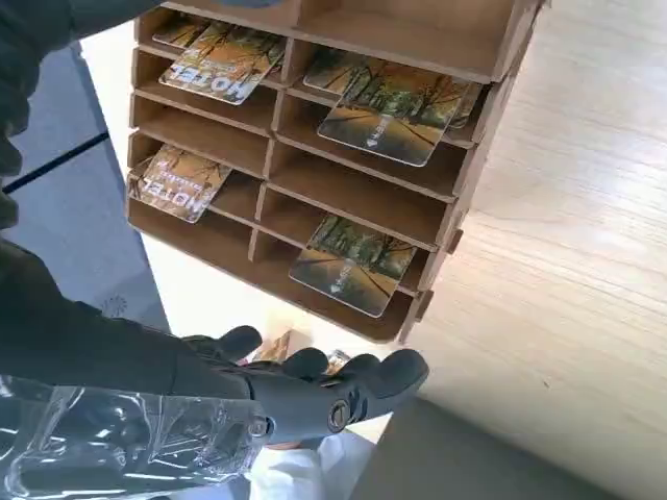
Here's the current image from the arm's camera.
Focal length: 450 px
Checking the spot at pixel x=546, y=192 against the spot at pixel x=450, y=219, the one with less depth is the spot at pixel x=450, y=219.
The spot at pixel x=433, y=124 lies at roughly 20.7 cm from the camera.
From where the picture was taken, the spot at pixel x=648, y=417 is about 35.9 cm away.
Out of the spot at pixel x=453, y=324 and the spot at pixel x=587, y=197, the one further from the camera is the spot at pixel x=453, y=324.
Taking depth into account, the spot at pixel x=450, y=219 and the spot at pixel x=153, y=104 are 19.6 cm apart.
